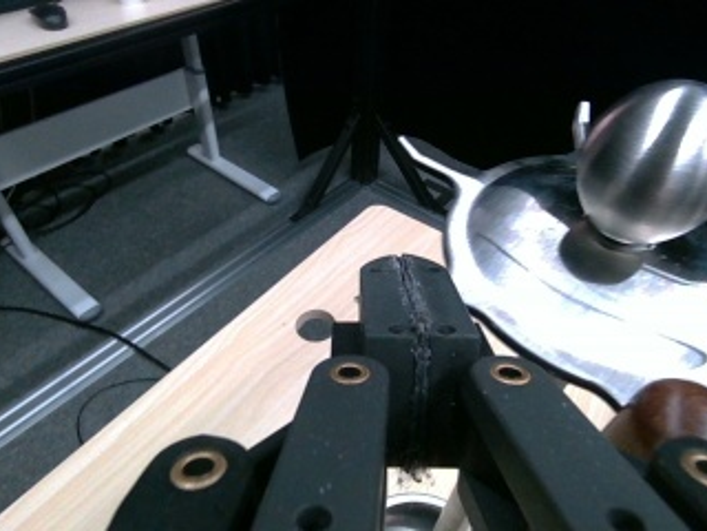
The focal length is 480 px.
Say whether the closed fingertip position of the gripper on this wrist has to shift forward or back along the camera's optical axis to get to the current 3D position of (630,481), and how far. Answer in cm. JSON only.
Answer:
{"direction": "back", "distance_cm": 6.2}

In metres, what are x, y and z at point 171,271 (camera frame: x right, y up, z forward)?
(-0.602, -0.018, 1.590)

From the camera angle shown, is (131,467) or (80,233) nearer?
(131,467)

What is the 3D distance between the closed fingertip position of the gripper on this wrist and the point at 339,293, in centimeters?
52.2

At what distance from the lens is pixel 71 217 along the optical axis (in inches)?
69.21

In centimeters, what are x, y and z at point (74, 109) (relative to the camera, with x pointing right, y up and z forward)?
(-88.6, 49.4, 152.1)

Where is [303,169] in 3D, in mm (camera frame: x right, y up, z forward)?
(-207, 402, 2014)

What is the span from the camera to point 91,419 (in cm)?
123.2

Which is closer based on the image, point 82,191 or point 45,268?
point 45,268

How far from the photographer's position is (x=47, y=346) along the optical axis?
4.504 ft

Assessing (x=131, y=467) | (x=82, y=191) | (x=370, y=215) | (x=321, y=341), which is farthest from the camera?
(x=82, y=191)

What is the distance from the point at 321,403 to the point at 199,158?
210.4 centimetres

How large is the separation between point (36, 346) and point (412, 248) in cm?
122.6

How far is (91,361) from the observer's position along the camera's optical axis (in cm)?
134.4

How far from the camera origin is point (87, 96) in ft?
5.234

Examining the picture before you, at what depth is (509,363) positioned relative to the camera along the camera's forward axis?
0.076 metres

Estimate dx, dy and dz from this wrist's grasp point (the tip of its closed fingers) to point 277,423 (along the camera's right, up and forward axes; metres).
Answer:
(-0.091, -0.159, 0.391)

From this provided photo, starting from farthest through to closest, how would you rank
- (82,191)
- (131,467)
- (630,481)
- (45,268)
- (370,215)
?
(82,191) → (45,268) → (370,215) → (131,467) → (630,481)

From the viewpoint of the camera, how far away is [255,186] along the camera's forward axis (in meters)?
1.862

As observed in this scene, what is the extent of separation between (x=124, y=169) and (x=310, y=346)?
5.680 ft

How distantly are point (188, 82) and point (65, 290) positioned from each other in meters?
0.846

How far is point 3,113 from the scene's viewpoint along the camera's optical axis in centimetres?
152.1

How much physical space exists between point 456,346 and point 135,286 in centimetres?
162.5

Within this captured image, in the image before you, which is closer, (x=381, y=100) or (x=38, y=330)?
(x=38, y=330)

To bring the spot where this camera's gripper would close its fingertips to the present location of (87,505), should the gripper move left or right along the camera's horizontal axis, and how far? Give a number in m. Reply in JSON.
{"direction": "left", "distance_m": 0.257}

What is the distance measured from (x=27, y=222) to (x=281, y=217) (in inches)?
35.99

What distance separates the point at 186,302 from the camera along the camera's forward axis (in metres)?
1.505
